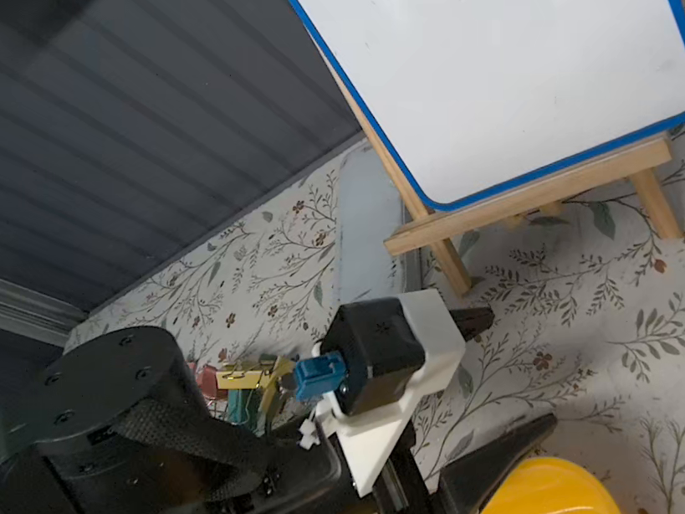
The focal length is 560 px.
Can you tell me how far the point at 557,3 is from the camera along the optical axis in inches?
11.26

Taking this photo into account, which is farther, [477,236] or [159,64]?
[159,64]

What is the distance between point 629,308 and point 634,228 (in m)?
0.060

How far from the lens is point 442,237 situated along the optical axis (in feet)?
1.369

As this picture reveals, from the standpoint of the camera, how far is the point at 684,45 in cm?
26.7

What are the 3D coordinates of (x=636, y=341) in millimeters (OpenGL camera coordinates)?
(203, -55, -358)

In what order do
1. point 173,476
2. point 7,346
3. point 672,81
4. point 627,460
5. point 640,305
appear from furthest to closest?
1. point 7,346
2. point 640,305
3. point 627,460
4. point 672,81
5. point 173,476

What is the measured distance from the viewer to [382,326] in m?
0.217

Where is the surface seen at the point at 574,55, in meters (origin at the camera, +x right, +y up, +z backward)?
(0.134, 0.109, -0.299)

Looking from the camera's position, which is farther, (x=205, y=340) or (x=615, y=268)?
(x=205, y=340)

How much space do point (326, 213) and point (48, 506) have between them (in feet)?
1.554

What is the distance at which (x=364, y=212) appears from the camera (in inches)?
22.85

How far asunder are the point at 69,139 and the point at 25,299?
0.350 metres

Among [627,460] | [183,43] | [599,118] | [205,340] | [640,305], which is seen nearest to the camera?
[599,118]

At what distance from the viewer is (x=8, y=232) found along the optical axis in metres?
0.879

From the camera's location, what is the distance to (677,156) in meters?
0.384

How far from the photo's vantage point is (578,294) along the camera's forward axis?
1.330ft

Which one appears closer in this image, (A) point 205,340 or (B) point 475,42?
(B) point 475,42

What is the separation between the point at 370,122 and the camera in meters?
0.394

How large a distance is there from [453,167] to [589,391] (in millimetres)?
175

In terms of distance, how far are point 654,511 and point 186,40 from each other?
1.906 ft

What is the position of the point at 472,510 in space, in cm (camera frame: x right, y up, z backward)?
(6.3, -11.0, -26.5)

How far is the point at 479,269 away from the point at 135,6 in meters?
0.411
